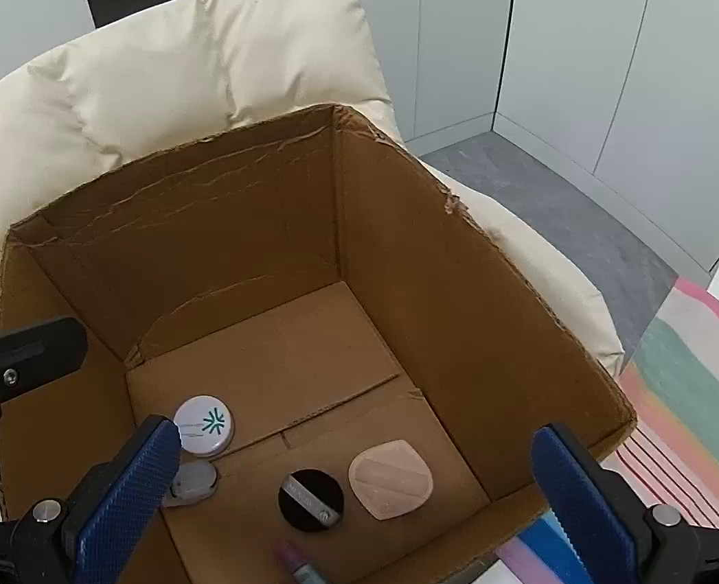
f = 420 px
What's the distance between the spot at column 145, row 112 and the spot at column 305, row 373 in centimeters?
Best guess: 31.5 centimeters.
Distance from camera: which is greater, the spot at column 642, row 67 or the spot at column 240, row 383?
The spot at column 642, row 67 sits farther back.
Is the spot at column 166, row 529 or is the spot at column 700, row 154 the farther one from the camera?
That's the spot at column 700, row 154.
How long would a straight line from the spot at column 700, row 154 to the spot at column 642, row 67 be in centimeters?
That's roughly 26.7 centimeters.
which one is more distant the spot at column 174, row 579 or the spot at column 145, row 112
It would be the spot at column 145, row 112.
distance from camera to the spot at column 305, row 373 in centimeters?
Roughly 39.7 centimeters from the viewpoint.
